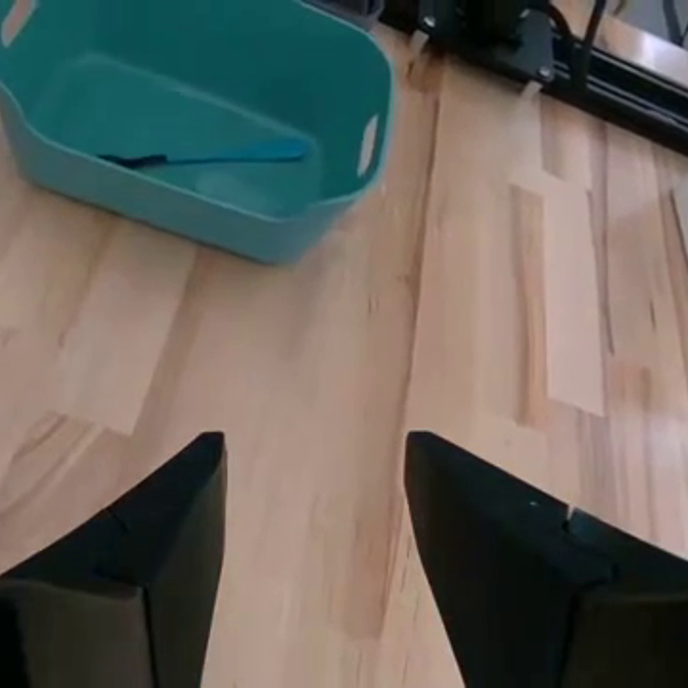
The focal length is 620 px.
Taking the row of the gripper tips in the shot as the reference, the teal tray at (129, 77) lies above it.
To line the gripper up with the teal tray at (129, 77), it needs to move 10.1 centimetres left.
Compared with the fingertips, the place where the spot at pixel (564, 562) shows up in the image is lower.
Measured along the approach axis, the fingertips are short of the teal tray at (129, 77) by 34.2 centimetres.
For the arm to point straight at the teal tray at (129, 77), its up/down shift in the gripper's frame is 8.0 centimetres up.
